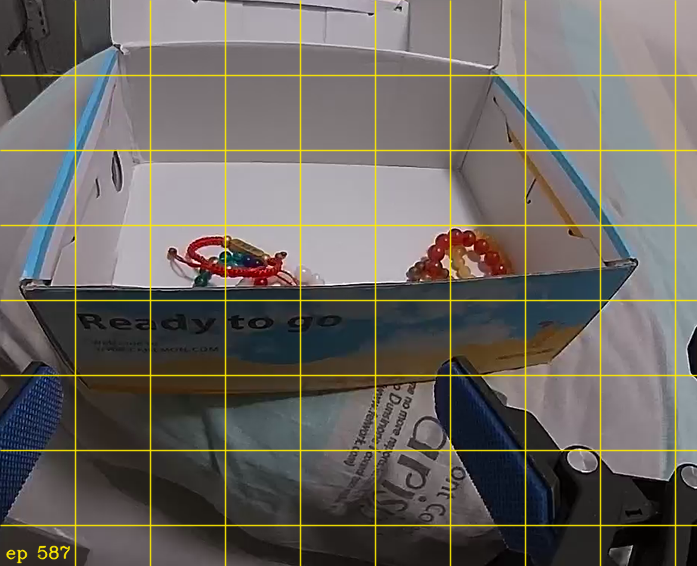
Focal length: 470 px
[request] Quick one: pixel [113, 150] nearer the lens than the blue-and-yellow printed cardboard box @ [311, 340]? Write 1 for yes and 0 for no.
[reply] 0
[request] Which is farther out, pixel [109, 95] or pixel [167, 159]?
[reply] Pixel [167, 159]
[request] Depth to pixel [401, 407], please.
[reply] Approx. 12.2 inches
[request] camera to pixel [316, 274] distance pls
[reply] Approx. 13.7 inches
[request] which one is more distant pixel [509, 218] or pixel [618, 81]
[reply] Pixel [618, 81]
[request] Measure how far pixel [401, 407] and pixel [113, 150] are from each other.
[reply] Approx. 11.2 inches
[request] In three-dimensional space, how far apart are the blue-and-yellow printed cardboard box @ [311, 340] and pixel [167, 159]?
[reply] Approx. 10.1 inches
